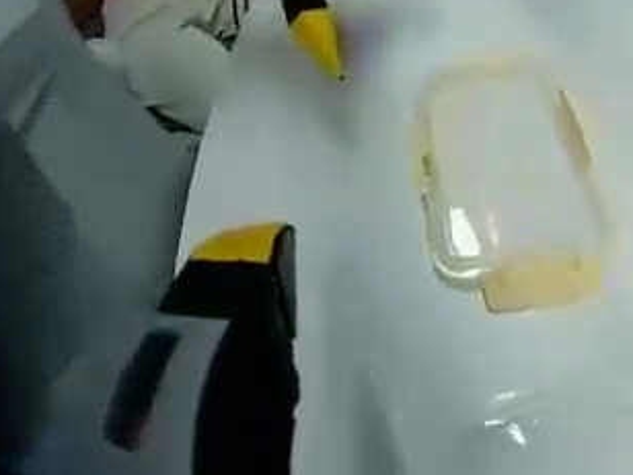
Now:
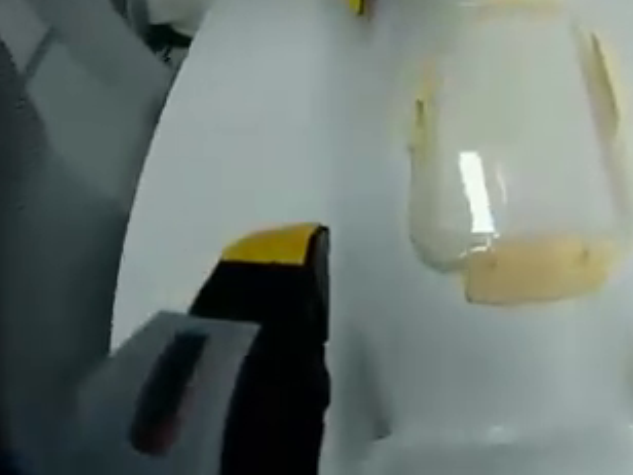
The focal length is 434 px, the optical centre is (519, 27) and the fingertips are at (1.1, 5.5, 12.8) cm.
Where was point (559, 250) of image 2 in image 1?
[555, 264]
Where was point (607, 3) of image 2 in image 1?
[568, 56]
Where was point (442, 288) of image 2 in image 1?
[465, 303]
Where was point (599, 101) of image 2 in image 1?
[570, 140]
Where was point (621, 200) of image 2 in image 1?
[602, 219]
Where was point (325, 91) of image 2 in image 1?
[334, 155]
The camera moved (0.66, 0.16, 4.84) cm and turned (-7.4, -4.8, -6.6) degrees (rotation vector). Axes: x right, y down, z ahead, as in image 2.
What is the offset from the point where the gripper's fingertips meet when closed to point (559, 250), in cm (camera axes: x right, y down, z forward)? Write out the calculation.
In image 1: (555, 264)
Lens distortion: too large to triangulate
Depth ≈ 18.3 cm
Right of the camera ≈ 1.9 cm
Down from the camera ≈ 10.4 cm
Offset = (right, down, depth) - fingertips = (1.9, 10.4, 18.3) - (1.1, 5.5, 12.8) = (0.8, 4.9, 5.5) cm
Between the fingers? no
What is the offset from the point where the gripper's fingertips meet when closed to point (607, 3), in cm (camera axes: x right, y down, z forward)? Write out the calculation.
In image 1: (568, 56)
Lens distortion: small
Corrected for the turn = (568, 56) rotated by (7.4, 4.8, 6.6) degrees = (605, 8)
Shift in y = 8 - 3 = 5 px, too small to triangulate
Depth ≈ 32.4 cm
Right of the camera = (x - centre x) × depth / focal length = (607 - 519) × 32.4 / 434 = 6.6 cm
Down from the camera = (y - centre y) × depth / focal length = (3 - 27) × 32.4 / 434 = -1.8 cm
Offset = (right, down, depth) - fingertips = (6.6, -1.8, 32.4) - (1.1, 5.5, 12.8) = (5.5, -7.3, 19.6) cm
Between the fingers? no
